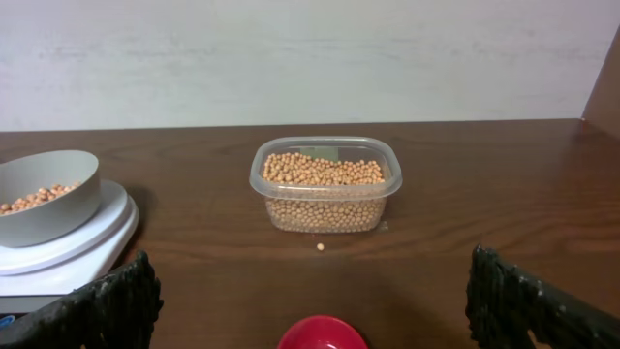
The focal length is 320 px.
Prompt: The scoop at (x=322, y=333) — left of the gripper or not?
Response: no

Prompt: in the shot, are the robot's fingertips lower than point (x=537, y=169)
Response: yes

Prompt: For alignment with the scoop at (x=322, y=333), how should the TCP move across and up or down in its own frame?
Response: 1.0 cm to the right, then 12.6 cm down

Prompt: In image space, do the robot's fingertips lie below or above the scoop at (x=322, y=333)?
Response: above

